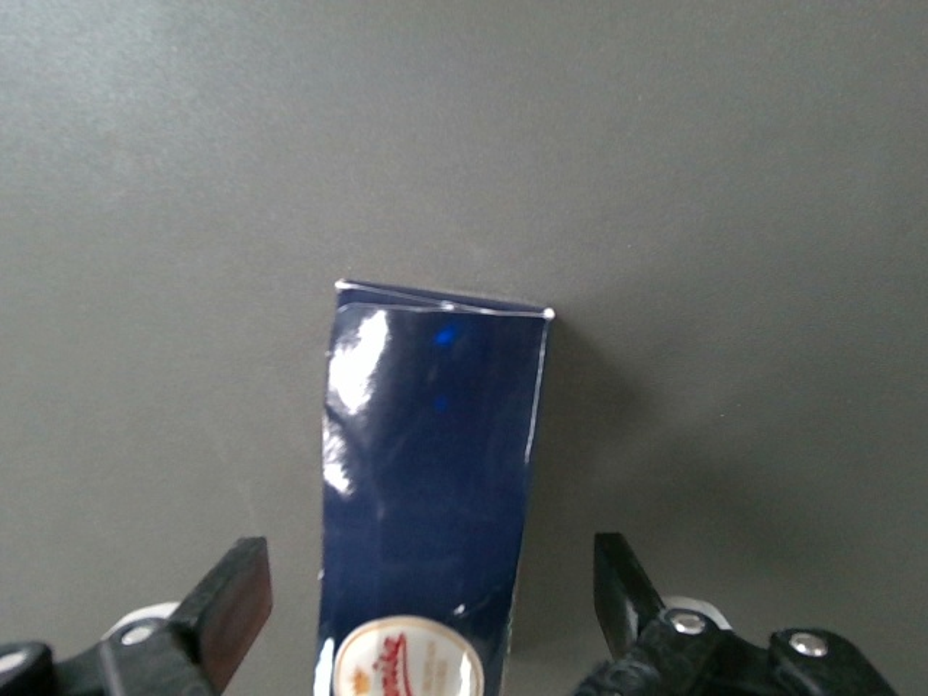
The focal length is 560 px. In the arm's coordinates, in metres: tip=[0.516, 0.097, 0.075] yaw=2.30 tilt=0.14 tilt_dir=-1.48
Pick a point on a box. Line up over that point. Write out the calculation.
Box: pixel (427, 493)
Where the gripper would land: (426, 535)
Offset right in the picture ≈ 0.006 m
Offset up in the picture ≈ 0.023 m
Picture right, in the arm's axes = (cos(yaw), sin(yaw)) = (cos(2.30), sin(2.30)) = (-0.666, 0.746)
Picture up, in the arm's axes = (-sin(yaw), cos(yaw)) = (-0.746, -0.666)
Move = offset right × picture right + offset up × picture up = 0.006 × (-0.666, 0.746) + 0.023 × (-0.746, -0.666) = (-0.021, -0.011) m
Goal = tip + move = (0.516, 0.097) + (-0.021, -0.011) = (0.495, 0.086) m
Distance to move = √((-0.021)² + (-0.011)²) = 0.024 m
Lined up before the move (within 0.02 m)? 0.024 ≥ 0.02, so no
